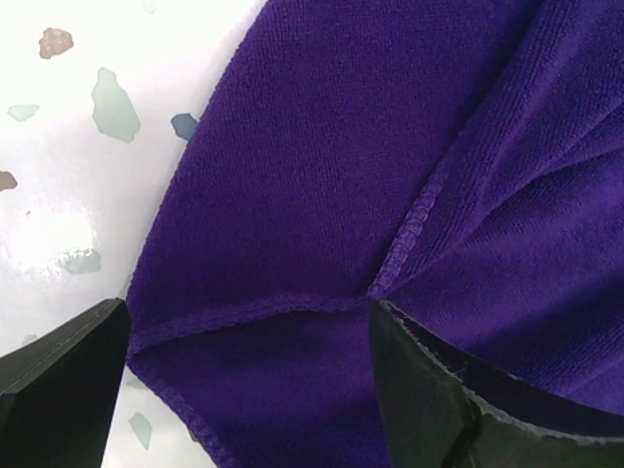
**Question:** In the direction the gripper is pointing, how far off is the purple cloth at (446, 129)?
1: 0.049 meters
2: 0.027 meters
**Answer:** 1

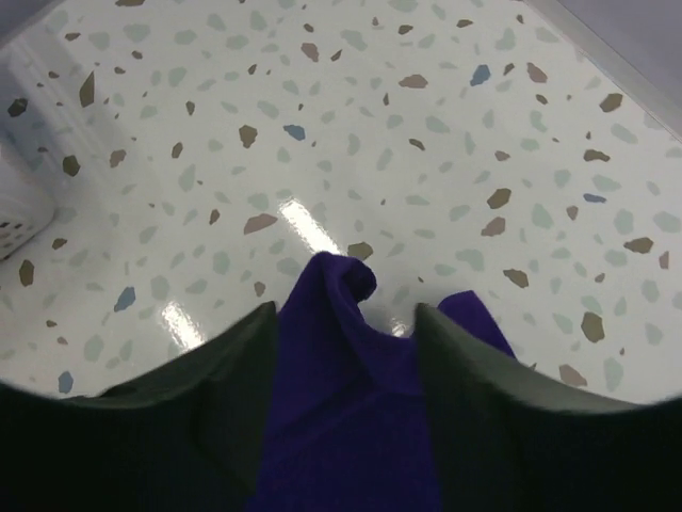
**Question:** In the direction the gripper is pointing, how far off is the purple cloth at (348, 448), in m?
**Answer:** 0.005 meters

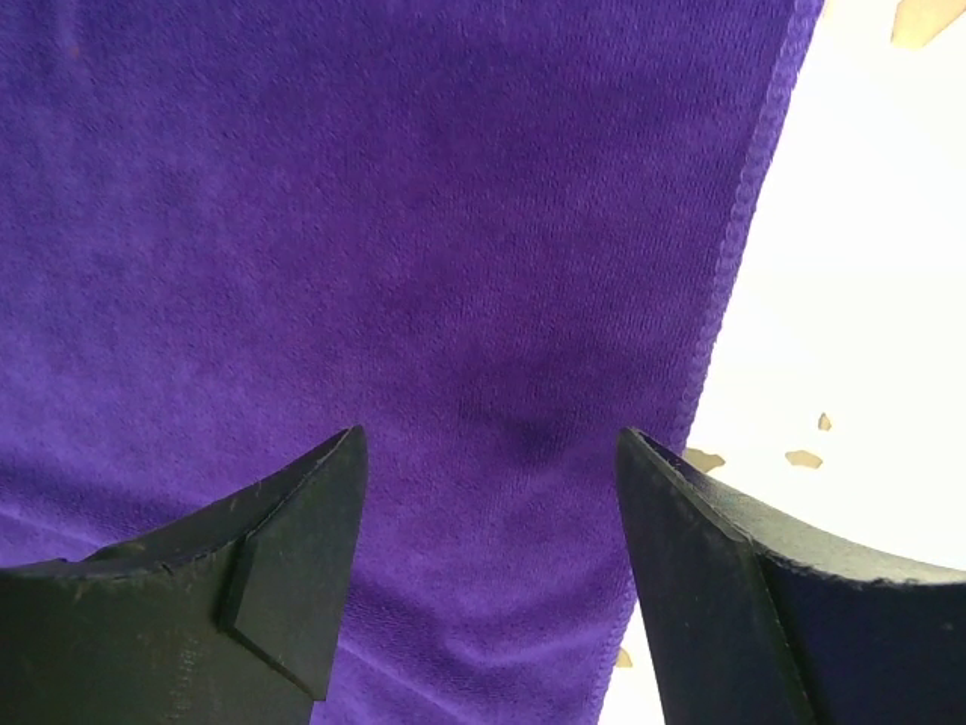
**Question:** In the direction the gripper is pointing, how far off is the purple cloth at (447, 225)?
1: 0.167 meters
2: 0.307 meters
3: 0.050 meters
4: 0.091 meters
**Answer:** 3

